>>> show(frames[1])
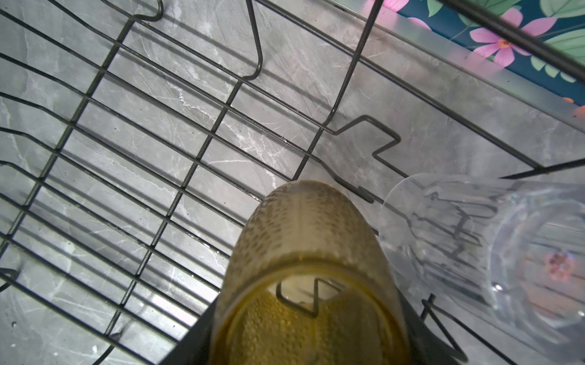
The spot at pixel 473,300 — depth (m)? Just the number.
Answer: 0.096
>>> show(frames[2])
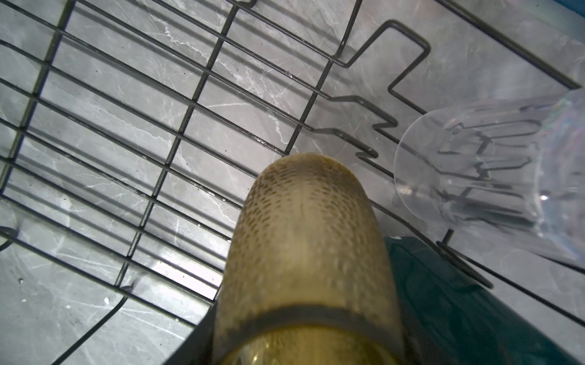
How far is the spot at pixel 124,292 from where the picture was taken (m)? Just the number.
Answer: 0.172
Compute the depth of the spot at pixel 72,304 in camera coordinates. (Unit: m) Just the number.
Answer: 0.183
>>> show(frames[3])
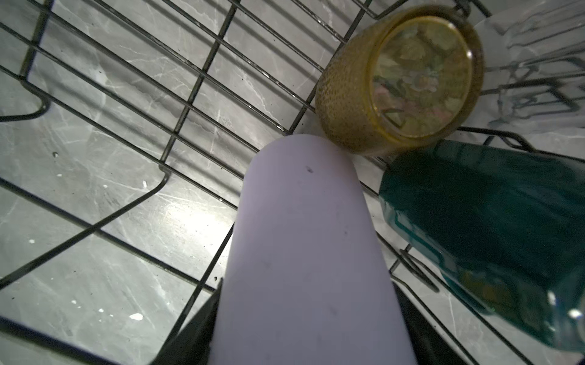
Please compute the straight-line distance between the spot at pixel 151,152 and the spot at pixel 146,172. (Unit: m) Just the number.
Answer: 0.019
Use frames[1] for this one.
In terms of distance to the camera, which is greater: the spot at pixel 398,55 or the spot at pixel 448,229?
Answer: spot at pixel 398,55
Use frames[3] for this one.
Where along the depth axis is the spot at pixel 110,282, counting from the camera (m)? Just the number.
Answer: 0.212
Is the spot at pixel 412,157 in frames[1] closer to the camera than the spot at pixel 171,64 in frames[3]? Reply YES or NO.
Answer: NO
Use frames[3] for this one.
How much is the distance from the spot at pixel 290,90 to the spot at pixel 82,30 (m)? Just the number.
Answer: 0.168
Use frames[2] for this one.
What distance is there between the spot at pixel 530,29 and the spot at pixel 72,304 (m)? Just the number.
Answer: 0.475
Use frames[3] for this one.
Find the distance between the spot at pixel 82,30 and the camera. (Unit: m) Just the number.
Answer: 0.162
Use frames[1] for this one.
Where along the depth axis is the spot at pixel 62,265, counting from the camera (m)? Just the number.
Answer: 0.182
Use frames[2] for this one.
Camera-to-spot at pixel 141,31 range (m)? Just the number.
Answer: 0.165
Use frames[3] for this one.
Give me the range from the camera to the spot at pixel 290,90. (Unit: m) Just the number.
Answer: 0.180
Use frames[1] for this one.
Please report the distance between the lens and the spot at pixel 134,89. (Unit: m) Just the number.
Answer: 0.187
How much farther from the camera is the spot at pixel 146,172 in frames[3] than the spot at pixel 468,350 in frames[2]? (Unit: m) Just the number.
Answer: 0.114
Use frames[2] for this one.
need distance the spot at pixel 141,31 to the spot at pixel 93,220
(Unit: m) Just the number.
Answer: 0.154
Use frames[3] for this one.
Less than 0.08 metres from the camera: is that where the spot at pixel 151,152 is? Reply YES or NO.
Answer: NO
